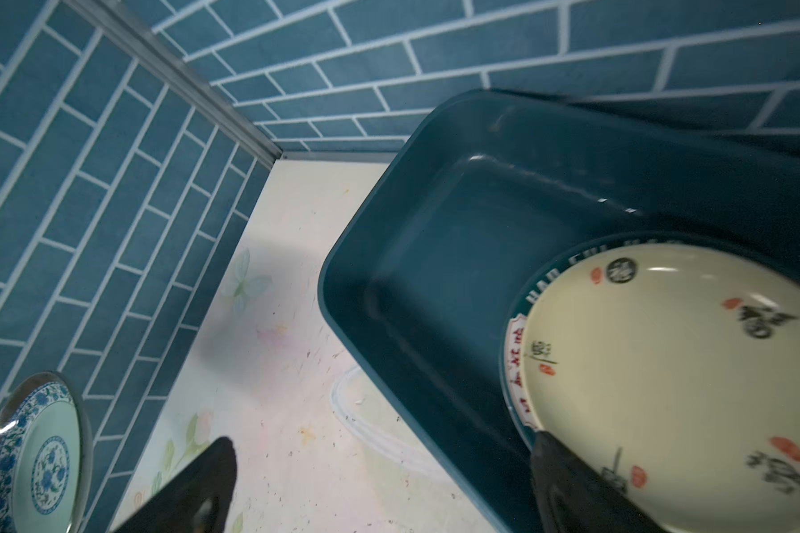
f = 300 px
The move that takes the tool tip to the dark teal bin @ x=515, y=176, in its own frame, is 13.8 centimetres to the right, 3.4 centimetres up and 25.1 centimetres forward.
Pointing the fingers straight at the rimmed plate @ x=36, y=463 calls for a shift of 27.8 centimetres to the left and 14.9 centimetres down.
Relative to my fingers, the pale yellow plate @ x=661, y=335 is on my right.
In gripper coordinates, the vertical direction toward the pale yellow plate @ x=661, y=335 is down.
